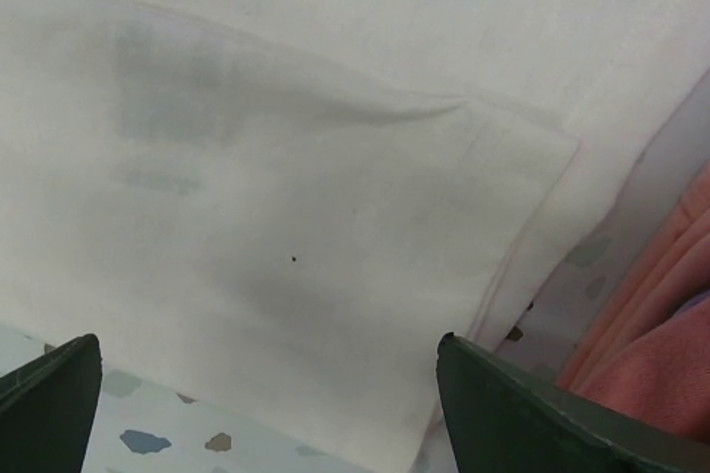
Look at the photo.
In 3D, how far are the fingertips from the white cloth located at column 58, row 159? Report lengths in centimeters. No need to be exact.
10 centimeters

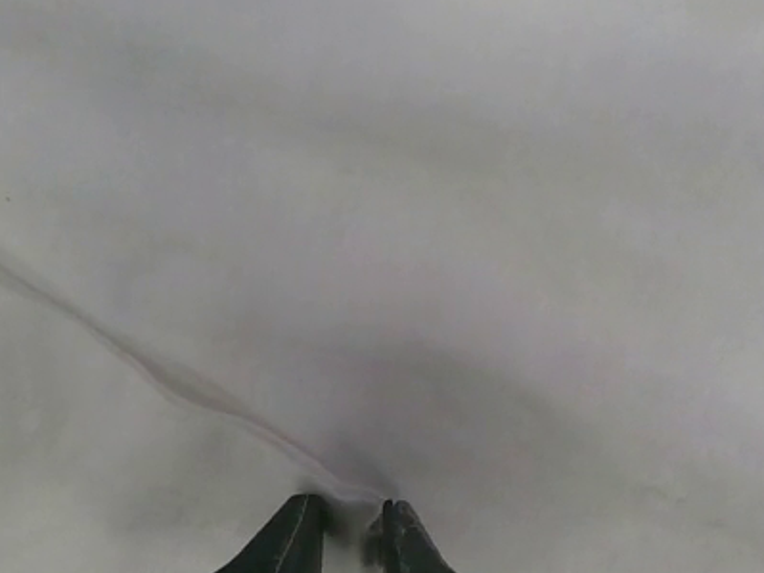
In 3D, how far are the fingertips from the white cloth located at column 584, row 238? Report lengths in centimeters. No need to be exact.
7 centimeters

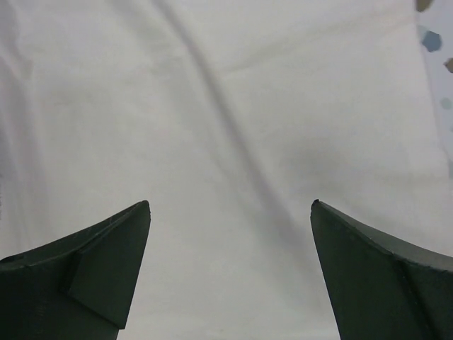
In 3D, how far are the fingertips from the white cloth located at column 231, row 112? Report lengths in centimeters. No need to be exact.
13 centimeters

